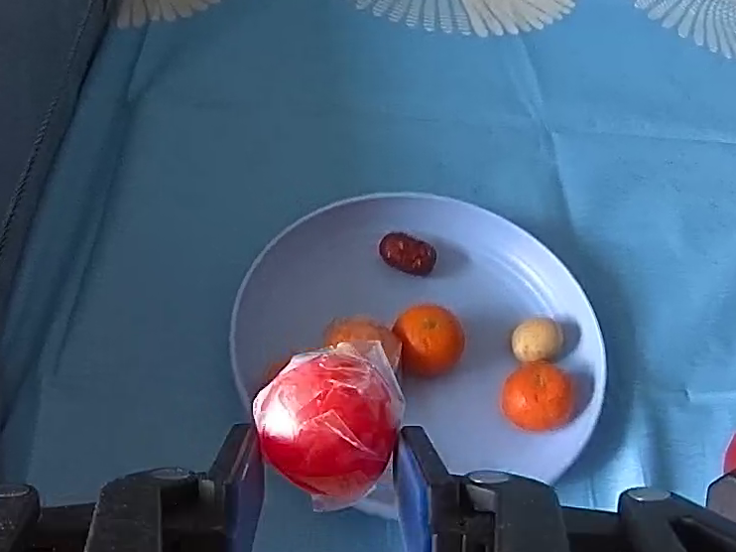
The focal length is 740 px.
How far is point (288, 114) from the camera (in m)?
0.495
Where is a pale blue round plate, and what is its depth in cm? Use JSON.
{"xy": [322, 270], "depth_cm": 40.3}
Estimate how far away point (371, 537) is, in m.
0.323
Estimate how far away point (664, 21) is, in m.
0.600
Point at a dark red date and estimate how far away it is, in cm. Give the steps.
Location: (405, 252)
Edge pixels: (379, 243), (435, 263)
Size in the image = sqrt((435 - 379)**2 + (263 - 243)**2) = 59 px
Real size ~ 3.3 cm
Distance = focal length * real size / size in the image = 740 * 3.3 / 59 = 41.4 cm
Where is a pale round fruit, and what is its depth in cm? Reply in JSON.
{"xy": [538, 338], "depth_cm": 37.3}
